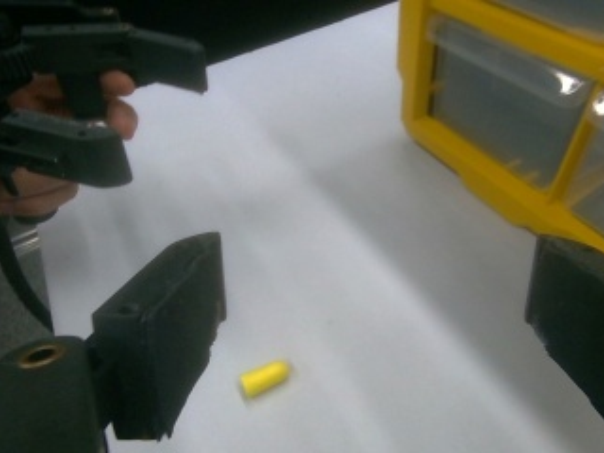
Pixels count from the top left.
Pixel [180, 219] sits deeper in the scene than pixel [65, 44], by 0.102 metres.
Pixel [489, 131] sits deeper in the scene than the small yellow cylinder at pixel [265, 378], by 0.058 metres.
Pixel [486, 369] sits deeper in the scene than pixel [572, 259], by 0.132 metres.
The distance between the lens and pixel [586, 50] is 0.181 metres.
The distance separating pixel [489, 131] and the small yellow cylinder at pixel [265, 378] is roughly 0.212 metres.
